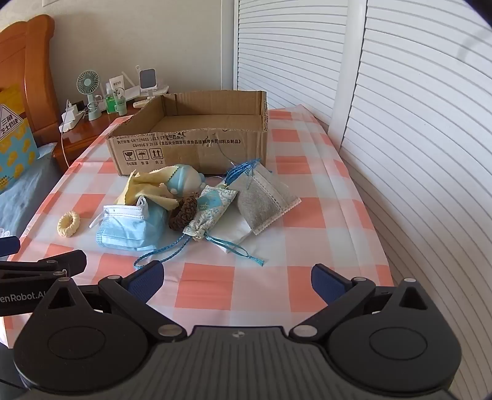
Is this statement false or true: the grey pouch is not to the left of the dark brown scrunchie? true
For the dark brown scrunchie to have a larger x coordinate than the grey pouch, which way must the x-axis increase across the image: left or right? left
